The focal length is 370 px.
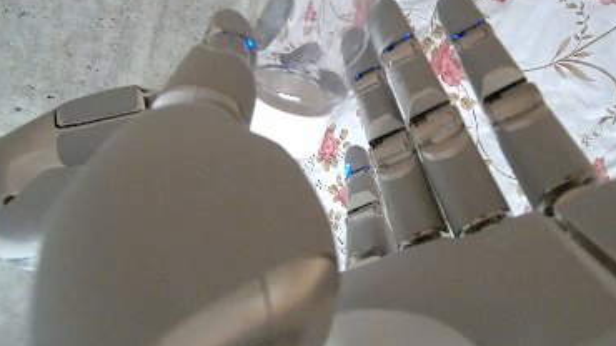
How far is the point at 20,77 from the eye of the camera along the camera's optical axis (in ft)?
2.458

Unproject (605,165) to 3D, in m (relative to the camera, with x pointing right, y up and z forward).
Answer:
(0.373, 0.008, 0.425)

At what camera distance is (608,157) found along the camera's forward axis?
421 millimetres

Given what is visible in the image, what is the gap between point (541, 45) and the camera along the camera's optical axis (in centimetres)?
45.9

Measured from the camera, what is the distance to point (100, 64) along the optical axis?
0.816m

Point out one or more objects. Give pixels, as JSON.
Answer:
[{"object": "bottle", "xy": [308, 4]}]

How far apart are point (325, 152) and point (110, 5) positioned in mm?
496

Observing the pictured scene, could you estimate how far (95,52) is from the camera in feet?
2.615

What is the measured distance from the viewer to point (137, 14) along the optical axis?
2.618 feet

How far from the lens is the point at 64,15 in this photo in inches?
28.73

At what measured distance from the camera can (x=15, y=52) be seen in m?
0.721

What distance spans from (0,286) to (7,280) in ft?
0.066

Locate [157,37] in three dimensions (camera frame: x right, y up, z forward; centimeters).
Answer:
(-32.7, 27.7, 84.9)
